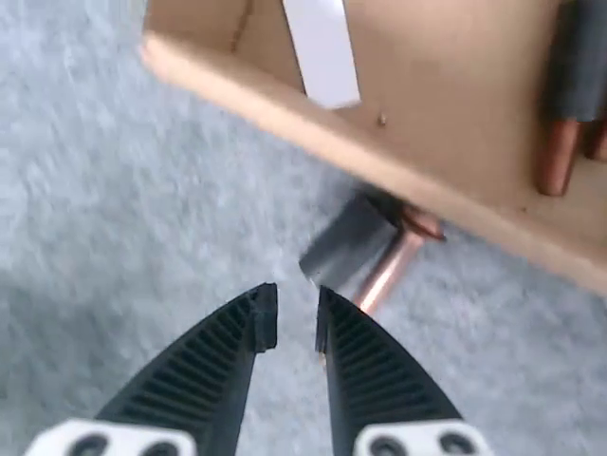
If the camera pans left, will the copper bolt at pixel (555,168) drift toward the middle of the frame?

No

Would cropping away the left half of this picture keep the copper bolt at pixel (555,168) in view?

Yes

